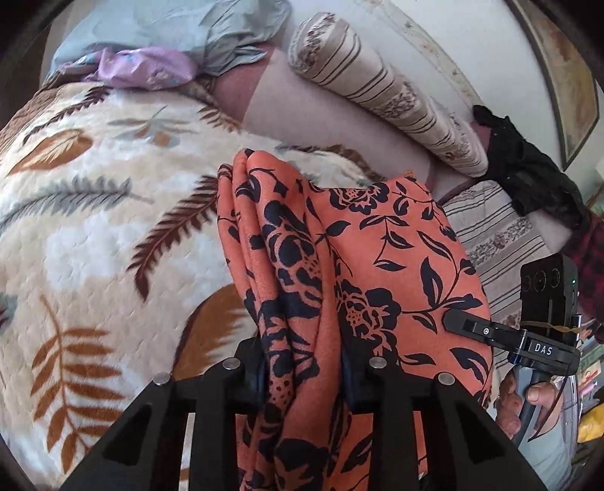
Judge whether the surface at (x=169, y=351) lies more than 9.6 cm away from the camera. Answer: Yes.
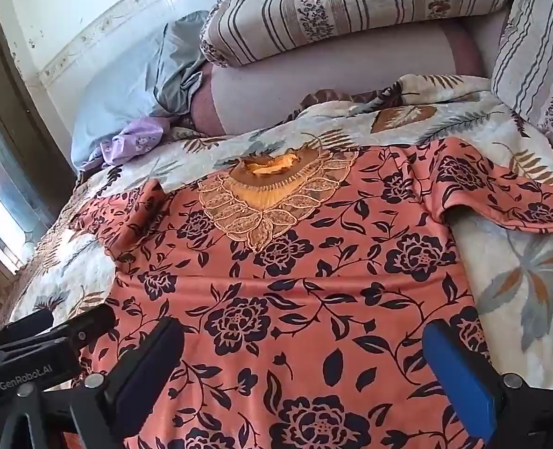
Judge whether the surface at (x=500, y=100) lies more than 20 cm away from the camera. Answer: Yes.
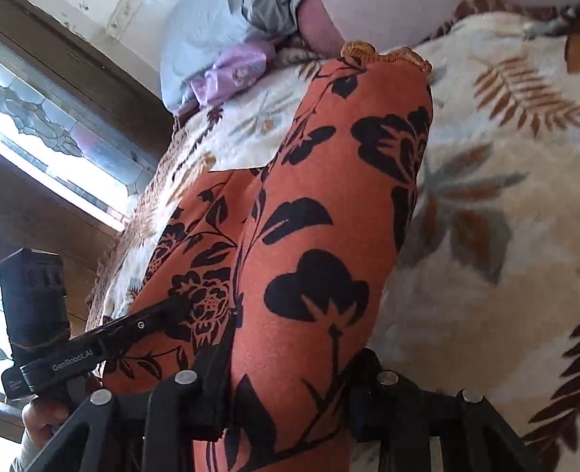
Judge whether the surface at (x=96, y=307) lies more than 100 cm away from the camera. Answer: No.
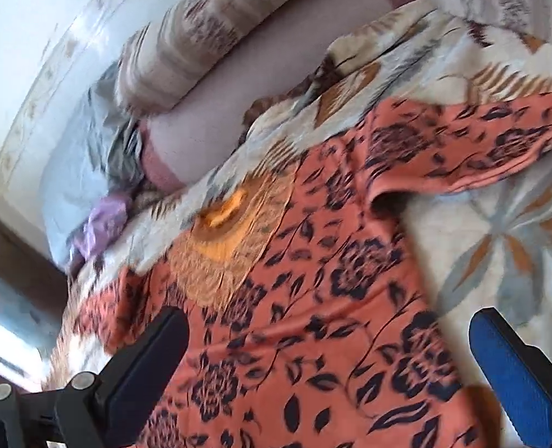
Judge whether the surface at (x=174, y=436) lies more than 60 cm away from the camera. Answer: No.
